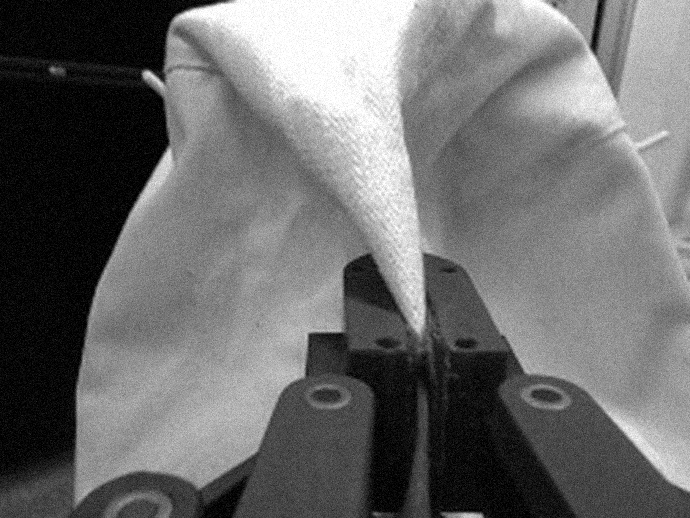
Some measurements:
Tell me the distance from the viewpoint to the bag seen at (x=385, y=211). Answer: Estimated at 9.8 centimetres.
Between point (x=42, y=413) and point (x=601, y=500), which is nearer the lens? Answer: I'd say point (x=601, y=500).
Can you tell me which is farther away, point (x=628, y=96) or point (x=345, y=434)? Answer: It's point (x=628, y=96).
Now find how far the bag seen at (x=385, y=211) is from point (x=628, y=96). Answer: approx 143.2 centimetres
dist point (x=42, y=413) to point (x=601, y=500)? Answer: Close to 148.3 centimetres.
